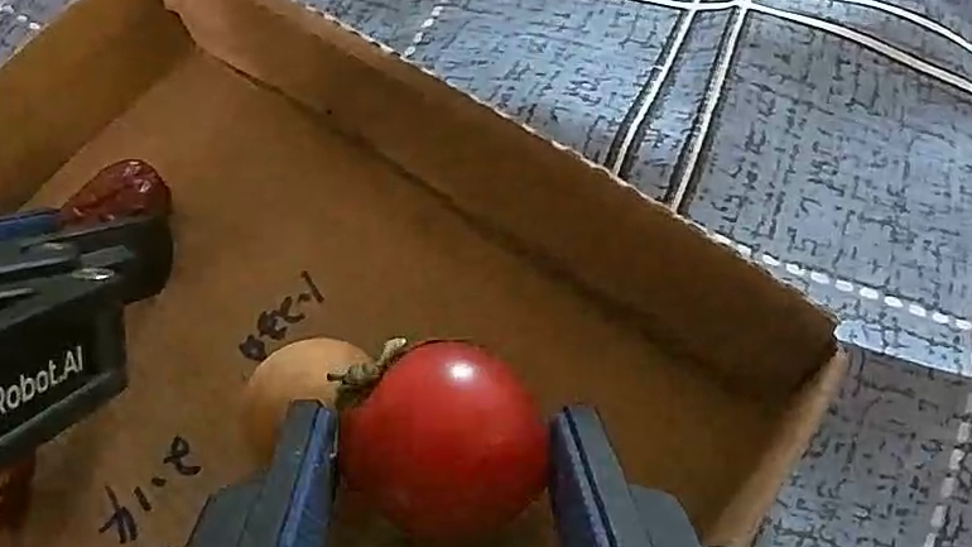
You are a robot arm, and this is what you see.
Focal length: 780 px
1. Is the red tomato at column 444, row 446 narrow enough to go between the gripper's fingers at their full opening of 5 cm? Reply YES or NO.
YES
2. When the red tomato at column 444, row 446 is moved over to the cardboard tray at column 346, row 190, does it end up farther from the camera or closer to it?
Farther
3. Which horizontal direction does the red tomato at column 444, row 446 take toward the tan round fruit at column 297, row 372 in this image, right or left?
Left
